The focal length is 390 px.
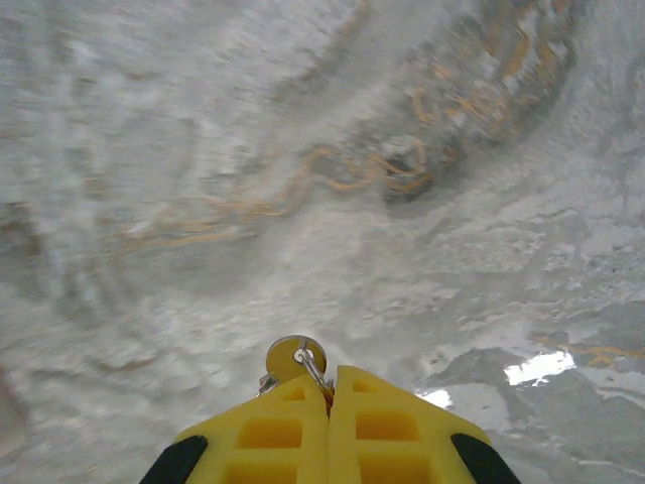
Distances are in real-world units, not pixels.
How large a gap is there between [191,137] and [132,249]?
6.0 cm

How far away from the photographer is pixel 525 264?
0.143 m

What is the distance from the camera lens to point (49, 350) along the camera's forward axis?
20.3 cm

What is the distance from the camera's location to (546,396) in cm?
14.8

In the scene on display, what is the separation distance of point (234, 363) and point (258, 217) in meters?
0.068

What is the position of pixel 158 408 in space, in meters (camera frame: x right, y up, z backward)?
(-0.081, -0.082, -0.192)

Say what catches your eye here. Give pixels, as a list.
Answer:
- key (295,357)

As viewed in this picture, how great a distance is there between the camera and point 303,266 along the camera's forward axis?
0.535ft

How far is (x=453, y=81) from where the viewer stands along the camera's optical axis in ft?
0.456

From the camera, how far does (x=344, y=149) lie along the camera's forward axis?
152 mm

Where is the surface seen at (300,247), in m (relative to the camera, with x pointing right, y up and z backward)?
(-0.009, -0.002, -0.162)

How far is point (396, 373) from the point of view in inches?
6.33

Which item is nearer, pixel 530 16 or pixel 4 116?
pixel 530 16

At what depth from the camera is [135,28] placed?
6.45 inches

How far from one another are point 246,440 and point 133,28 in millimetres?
170

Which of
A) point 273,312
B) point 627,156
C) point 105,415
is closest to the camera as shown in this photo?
point 627,156

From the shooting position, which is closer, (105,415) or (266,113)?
(266,113)

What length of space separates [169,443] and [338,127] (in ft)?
0.562
